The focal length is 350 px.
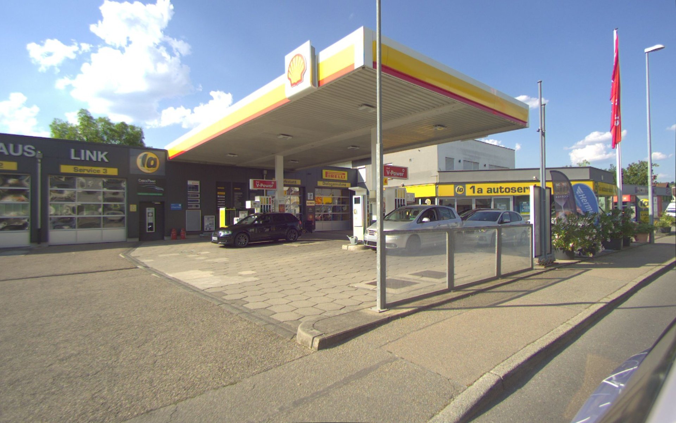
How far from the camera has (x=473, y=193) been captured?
23.5 m

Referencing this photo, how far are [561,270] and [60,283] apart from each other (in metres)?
10.9

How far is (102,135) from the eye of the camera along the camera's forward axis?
3256 cm

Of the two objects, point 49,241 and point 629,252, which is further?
point 49,241

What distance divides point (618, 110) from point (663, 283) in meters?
8.97

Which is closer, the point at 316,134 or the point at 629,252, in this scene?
the point at 629,252

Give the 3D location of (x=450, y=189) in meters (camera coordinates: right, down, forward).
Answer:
(7.93, -1.15, 23.70)

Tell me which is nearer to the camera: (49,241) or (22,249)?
(22,249)

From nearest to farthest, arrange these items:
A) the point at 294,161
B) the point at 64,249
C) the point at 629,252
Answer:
the point at 629,252, the point at 64,249, the point at 294,161

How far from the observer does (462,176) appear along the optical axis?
2377 centimetres

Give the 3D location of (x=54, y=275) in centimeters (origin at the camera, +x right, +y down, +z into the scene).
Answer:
(-702, 165, 879)

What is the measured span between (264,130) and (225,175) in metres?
8.88

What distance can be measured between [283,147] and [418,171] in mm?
11323

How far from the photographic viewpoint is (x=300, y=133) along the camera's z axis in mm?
15236

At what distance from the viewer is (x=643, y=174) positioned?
75.1m

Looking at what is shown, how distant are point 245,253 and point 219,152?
29.4ft

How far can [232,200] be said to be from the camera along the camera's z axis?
2302 centimetres

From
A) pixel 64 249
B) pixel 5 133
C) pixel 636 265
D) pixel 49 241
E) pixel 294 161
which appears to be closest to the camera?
pixel 636 265

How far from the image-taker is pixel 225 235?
14670 millimetres

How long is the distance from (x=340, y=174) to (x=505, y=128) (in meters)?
15.9

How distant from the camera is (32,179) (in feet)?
54.8

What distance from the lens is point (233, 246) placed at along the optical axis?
14.7 metres

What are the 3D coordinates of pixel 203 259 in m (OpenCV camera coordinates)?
(-4.18, 1.62, 11.25)
